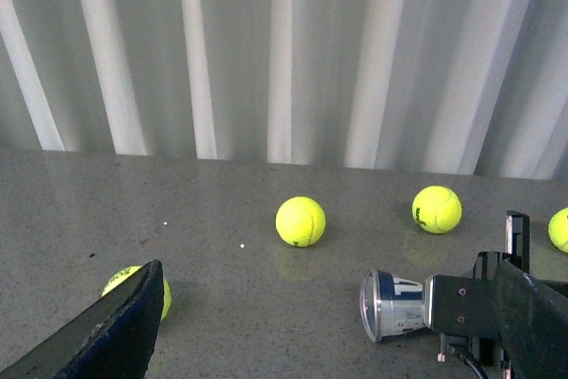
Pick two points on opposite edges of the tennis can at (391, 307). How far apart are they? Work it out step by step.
True size ~ 5.9 cm
Edge pixels: (390, 274), (393, 336)
Apparent size = sqrt((393 - 390)**2 + (336 - 274)**2) = 62 px
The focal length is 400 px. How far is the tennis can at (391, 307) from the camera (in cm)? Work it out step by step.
Distance = focal length * true size / apparent size = 400 * 5.9 / 62 = 38.1 cm
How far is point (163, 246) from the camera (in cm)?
53.7
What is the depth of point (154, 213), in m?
0.604
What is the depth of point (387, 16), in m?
0.613
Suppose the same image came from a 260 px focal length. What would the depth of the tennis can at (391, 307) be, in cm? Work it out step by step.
Distance = focal length * true size / apparent size = 260 * 5.9 / 62 = 24.7 cm
